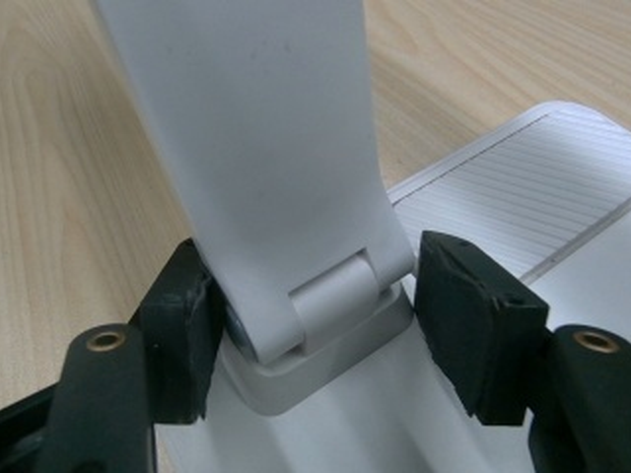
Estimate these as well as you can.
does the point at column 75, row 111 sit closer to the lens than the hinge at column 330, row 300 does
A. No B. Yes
A
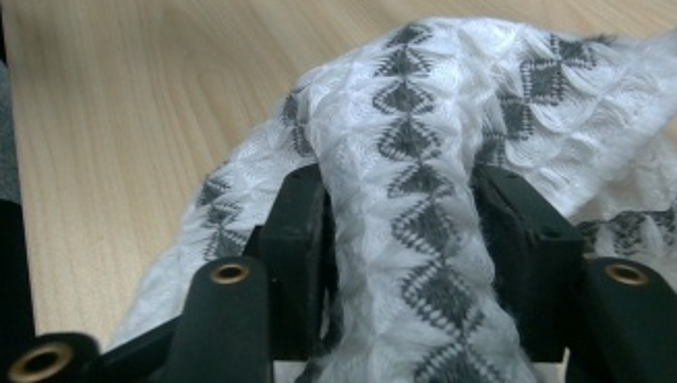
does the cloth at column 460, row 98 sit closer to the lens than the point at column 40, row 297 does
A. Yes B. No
A
